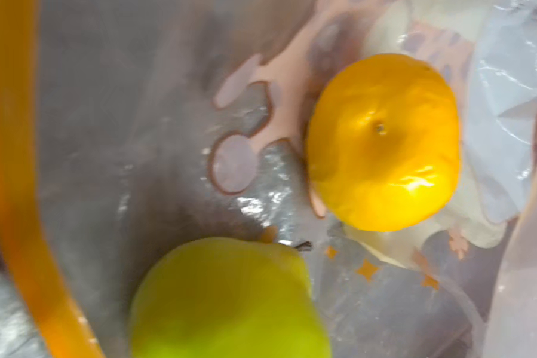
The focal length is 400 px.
**Which direction, right or left, would a robot push the orange at column 384, row 140 to get it to the pear? Return JSON.**
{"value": "left"}

**Does the orange at column 384, row 140 come in wider than 3.7 cm? Return JSON.**
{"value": true}

**Toward the pear in the image: is the orange at column 384, row 140 moved up or down? Return JSON.**
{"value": "down"}

